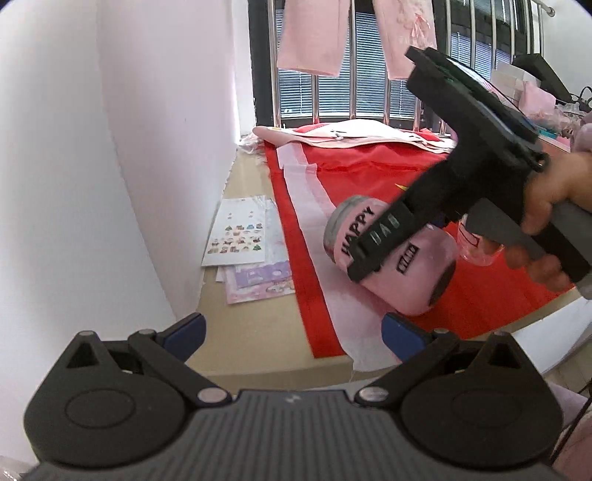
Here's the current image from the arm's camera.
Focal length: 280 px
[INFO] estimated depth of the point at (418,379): 6.6 centimetres
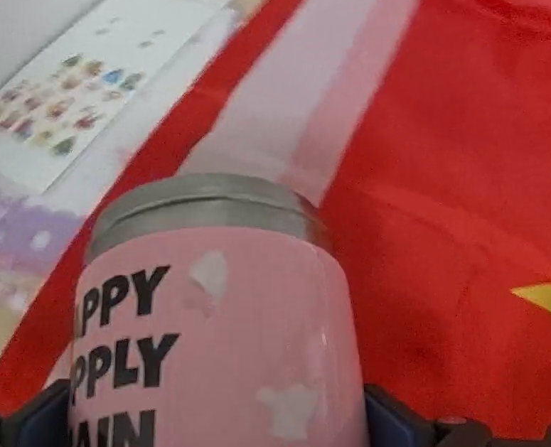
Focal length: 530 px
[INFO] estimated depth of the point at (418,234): 24.0 centimetres
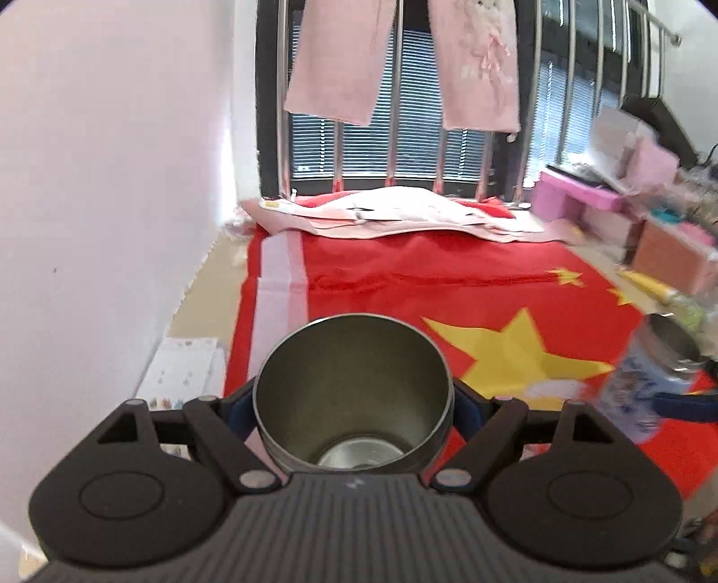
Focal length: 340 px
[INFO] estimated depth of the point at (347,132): 75.1 centimetres
